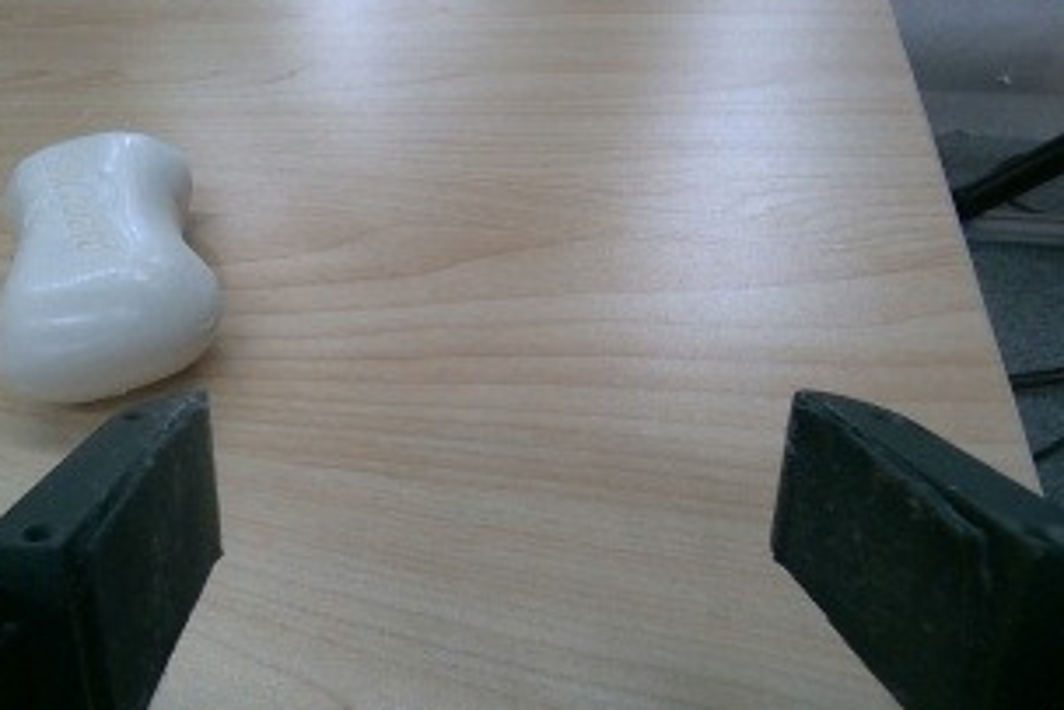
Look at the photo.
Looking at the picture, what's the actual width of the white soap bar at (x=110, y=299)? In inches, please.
1.7 inches

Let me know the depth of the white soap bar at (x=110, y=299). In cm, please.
16.1 centimetres

